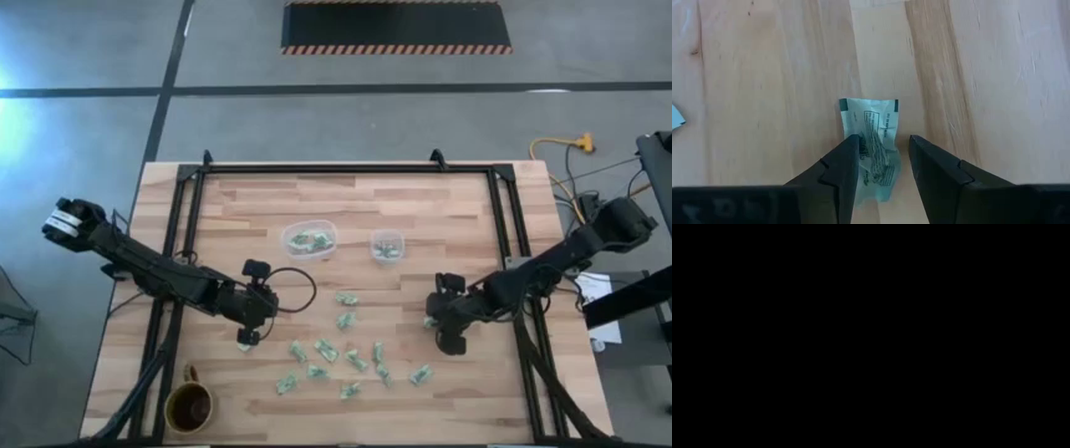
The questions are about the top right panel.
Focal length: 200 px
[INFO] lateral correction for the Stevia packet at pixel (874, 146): left 0.3 inches
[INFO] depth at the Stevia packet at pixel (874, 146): 4.0 inches
